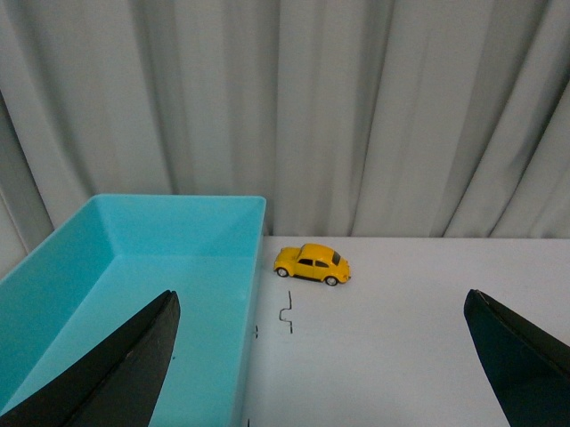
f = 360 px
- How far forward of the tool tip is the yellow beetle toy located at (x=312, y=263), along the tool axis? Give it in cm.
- ~30.4 centimetres
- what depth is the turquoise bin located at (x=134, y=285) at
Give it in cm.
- ~48.2 centimetres
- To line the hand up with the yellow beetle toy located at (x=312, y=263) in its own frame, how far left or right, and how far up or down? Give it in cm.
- Right 2.8 centimetres, down 22.0 centimetres
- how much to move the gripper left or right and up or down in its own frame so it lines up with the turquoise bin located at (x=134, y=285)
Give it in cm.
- Left 21.2 centimetres, down 25.0 centimetres
